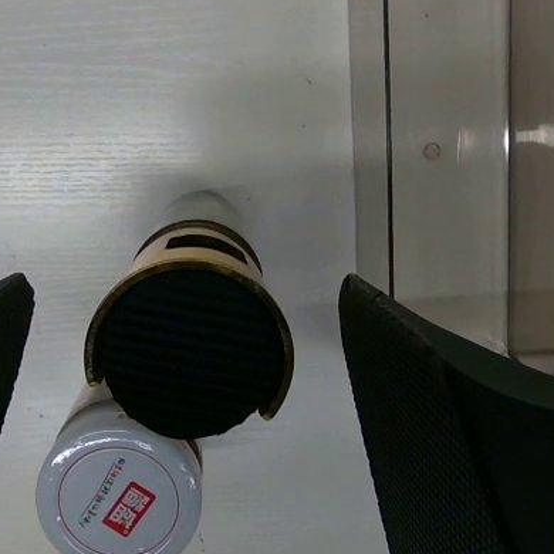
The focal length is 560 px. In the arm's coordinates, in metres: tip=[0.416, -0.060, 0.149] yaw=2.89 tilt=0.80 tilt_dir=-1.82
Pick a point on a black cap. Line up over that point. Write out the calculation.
Black cap: pixel (192, 350)
Where the gripper would land: (181, 282)
Gap right in the image ≈ 0.004 m
Gap up in the image ≈ -0.008 m
Image right, in the arm's axes = (cos(yaw), sin(yaw)) = (cos(2.89), sin(2.89)) = (-0.969, 0.249)
Image up, in the arm's axes = (-sin(yaw), cos(yaw)) = (-0.249, -0.969)
Move = gap right × image right + gap up × image up = 0.004 × (-0.969, 0.249) + (-0.008) × (-0.249, -0.969) = (-0.002, 0.009) m
Goal = tip + move = (0.416, -0.060) + (-0.002, 0.009) = (0.414, -0.051) m
Length of the move = √((-0.002)² + 0.009²) = 0.009 m
Lined up to begin with (within 0.02 m)? 0.009 < 0.02, so yes
